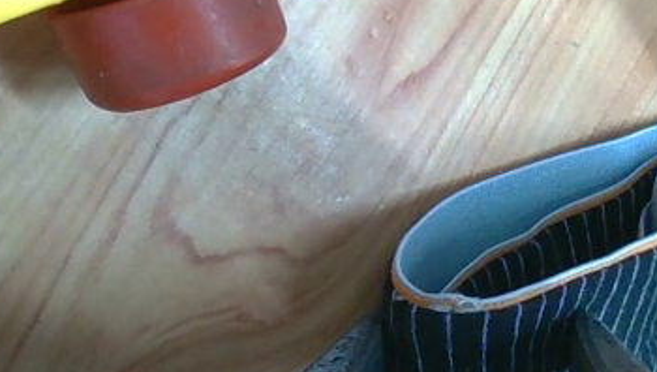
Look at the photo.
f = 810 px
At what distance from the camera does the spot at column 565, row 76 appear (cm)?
16.7 centimeters

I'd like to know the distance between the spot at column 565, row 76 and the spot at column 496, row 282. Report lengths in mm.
47 millimeters

